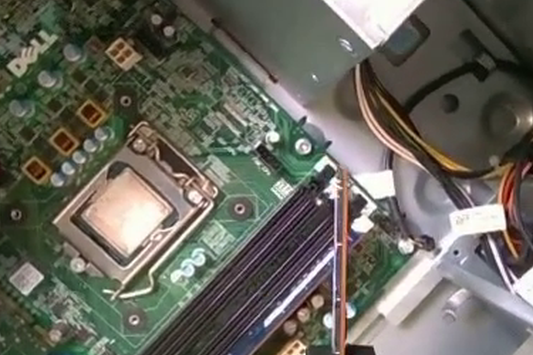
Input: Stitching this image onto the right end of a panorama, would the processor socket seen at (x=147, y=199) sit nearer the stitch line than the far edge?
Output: yes
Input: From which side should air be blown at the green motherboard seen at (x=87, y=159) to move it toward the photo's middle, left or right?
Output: left
